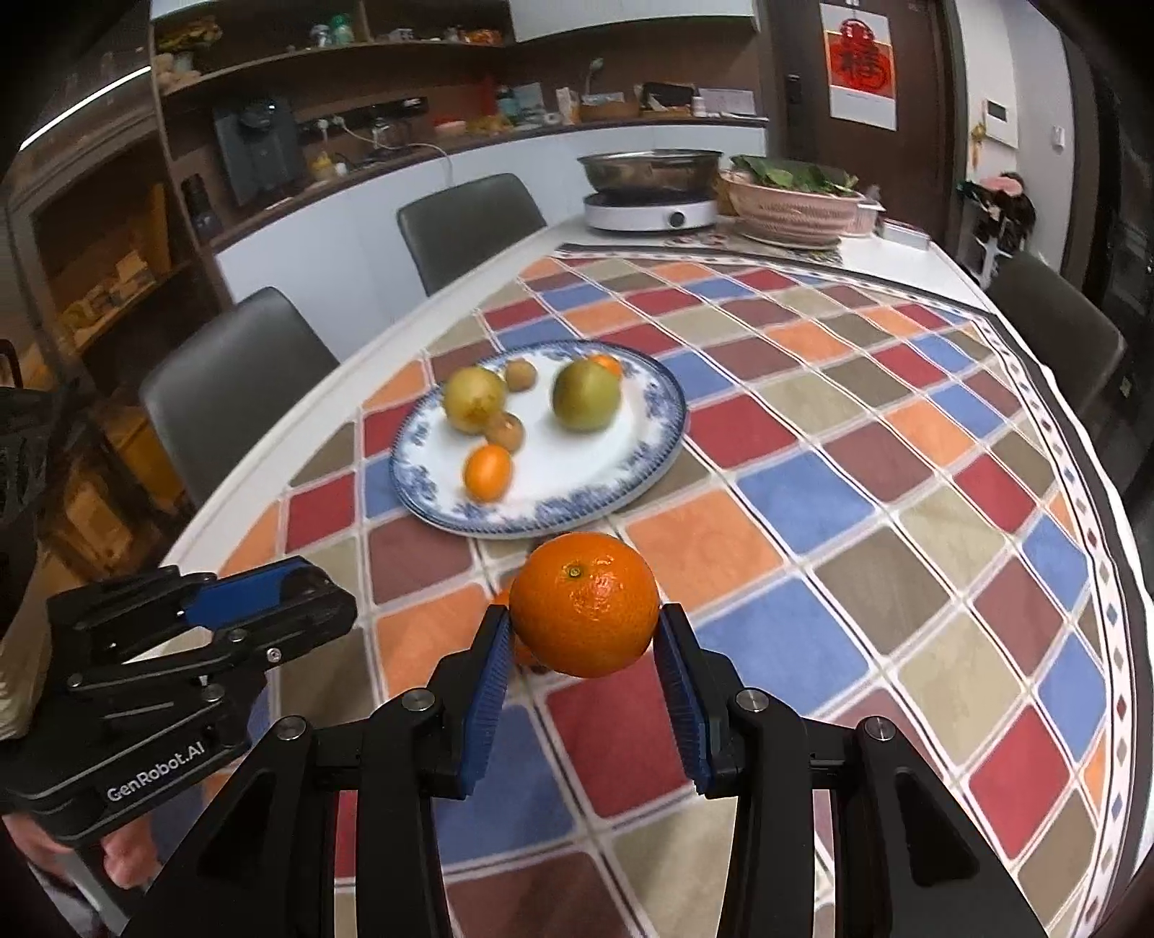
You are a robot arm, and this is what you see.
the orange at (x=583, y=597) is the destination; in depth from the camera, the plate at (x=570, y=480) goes closer
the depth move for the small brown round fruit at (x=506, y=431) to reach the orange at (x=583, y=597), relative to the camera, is closer
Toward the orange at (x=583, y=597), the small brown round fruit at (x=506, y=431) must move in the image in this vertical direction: down.
